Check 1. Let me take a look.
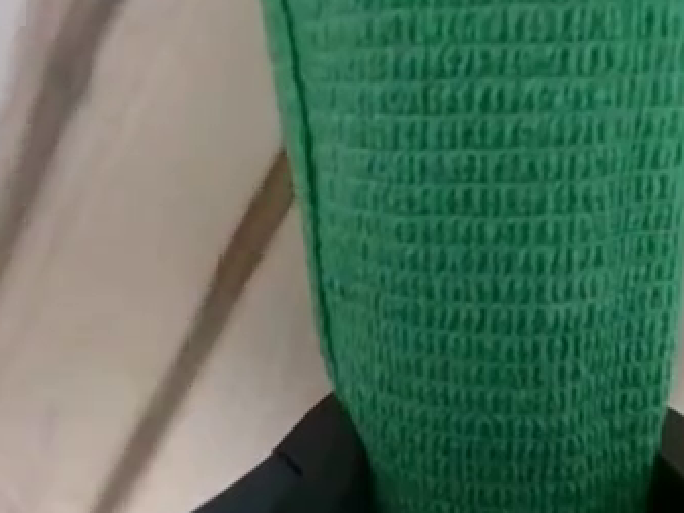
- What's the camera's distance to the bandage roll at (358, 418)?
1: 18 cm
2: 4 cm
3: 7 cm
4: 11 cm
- 3
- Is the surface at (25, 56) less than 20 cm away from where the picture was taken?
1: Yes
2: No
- 1
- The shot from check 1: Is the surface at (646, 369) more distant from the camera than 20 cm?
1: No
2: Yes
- 1
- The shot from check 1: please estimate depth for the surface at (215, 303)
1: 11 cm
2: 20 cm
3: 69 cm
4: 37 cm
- 1
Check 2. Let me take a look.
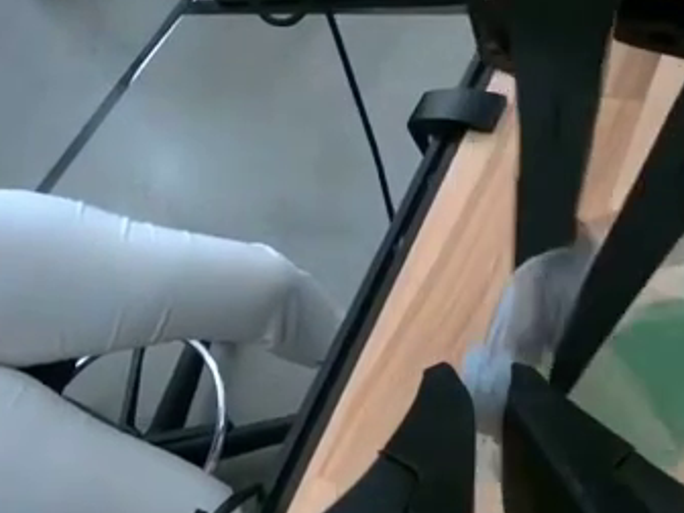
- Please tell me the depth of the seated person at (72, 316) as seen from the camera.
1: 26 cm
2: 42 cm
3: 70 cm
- 3
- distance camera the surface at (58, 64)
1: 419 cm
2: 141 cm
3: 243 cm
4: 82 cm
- 3
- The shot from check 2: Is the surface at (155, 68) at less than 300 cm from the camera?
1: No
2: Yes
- 2
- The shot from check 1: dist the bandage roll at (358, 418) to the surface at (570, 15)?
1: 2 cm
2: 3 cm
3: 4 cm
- 3
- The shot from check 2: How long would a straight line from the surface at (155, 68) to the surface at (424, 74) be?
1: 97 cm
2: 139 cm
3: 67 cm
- 1
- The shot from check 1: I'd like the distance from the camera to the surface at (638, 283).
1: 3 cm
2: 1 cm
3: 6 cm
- 3
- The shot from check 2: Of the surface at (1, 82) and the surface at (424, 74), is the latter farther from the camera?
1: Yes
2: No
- 2
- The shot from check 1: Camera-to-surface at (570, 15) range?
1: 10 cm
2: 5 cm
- 2
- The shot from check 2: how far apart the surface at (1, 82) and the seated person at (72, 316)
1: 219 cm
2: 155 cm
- 1
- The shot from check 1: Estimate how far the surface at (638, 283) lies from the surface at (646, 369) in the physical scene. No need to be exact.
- 1 cm
